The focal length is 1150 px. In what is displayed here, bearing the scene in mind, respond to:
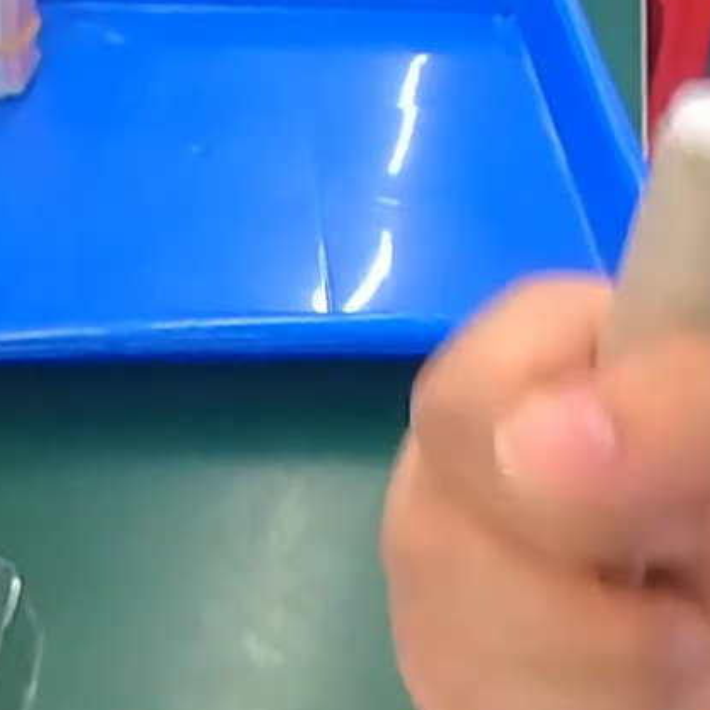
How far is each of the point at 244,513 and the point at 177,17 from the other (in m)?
0.259

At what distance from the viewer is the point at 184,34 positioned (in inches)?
20.23

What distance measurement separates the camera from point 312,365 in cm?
37.8

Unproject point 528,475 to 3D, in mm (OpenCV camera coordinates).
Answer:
(22, 16, 148)

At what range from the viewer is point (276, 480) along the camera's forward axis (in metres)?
0.356

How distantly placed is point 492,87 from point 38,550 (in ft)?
0.944

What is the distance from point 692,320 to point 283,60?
0.386 metres

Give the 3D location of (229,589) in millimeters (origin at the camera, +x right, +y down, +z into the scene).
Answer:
(-36, 68, 331)

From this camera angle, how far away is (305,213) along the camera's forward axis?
1.416 feet

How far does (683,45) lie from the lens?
139.2 centimetres

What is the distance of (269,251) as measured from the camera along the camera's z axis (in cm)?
41.6

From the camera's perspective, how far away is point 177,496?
13.87 inches

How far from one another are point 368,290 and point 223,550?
0.120 metres

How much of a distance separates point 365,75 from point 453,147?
6.9 cm

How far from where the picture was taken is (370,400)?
1.244 ft

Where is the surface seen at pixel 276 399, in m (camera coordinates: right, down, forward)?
(-0.026, 0.015, 0.374)

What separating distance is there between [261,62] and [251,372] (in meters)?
0.193

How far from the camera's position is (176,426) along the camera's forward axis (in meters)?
0.367
